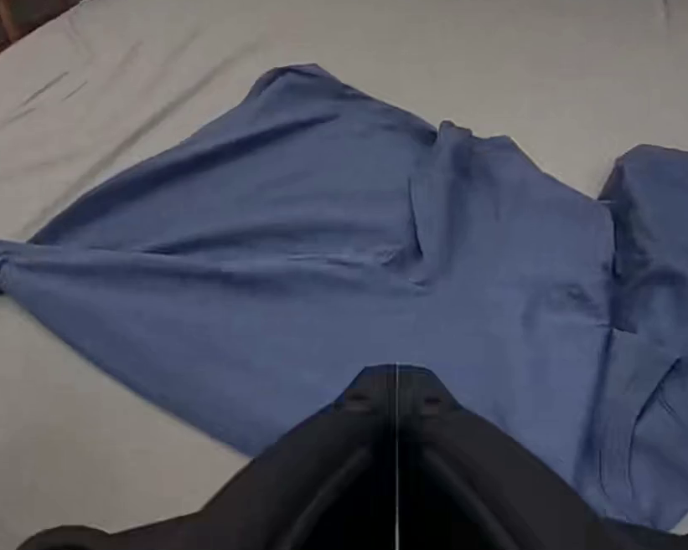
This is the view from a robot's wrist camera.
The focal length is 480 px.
From where the picture was taken, pixel (458, 439) is about 8.4 cm away.
From where the picture was taken, pixel (31, 131) is about 61.7 cm away.
Relative to the camera, pixel (545, 197) sits at a depth of 41.2 cm.
Pixel (545, 197) and pixel (31, 131) are 71.7 cm apart.
The scene depth at pixel (535, 281) is 36.0 cm.
Pixel (380, 239) is at a depth of 41.0 cm.
